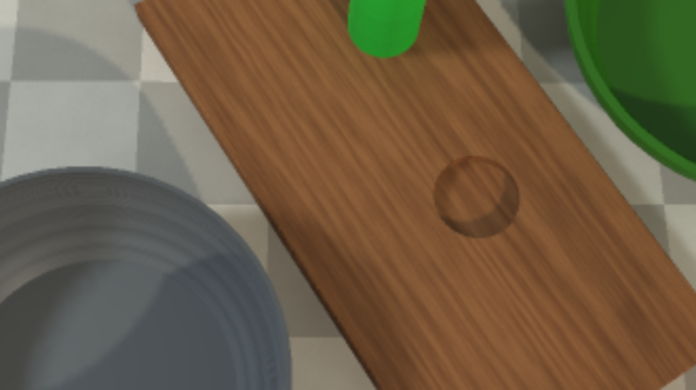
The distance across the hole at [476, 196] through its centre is 27 mm.
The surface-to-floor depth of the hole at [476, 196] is 5 mm.
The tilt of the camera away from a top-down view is 18°.
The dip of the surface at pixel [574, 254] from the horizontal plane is 0°.
